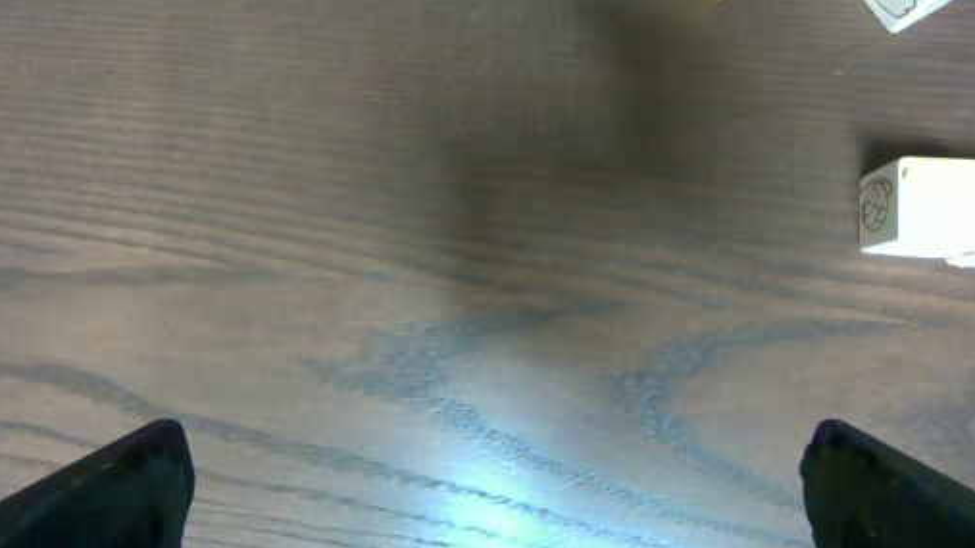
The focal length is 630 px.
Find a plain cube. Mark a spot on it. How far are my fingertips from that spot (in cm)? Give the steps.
Where the fingertips would meet: at (484, 458), depth ~ 9.5 cm
Plain cube: at (924, 197), depth ~ 20.8 cm
Forward = object depth - fingertip depth = 20.8 - 9.5 = 11.3 cm
Right of the fingertips ~ 14.6 cm
Down from the fingertips ~ -4.7 cm
Distance = sqrt(forward**2 + right**2 + down**2) = sqrt(11.3**2 + 14.6**2 + (-4.7)**2) = 19.1 cm
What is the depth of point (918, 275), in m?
0.233
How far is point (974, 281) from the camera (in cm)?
23.1
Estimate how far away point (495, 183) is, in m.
0.257
